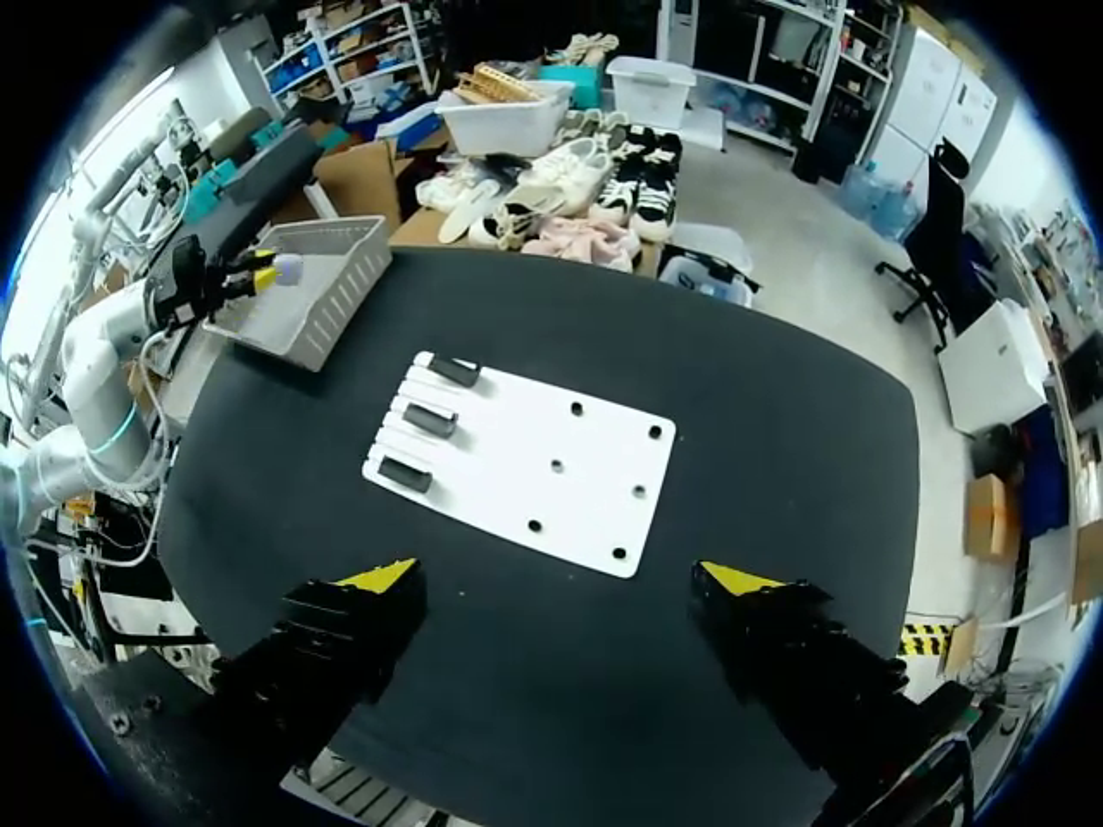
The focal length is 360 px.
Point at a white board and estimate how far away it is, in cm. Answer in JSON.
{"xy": [554, 469], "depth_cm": 34.2}
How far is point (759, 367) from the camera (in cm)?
37.7
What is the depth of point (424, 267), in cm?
46.5
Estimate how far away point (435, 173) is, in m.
1.477
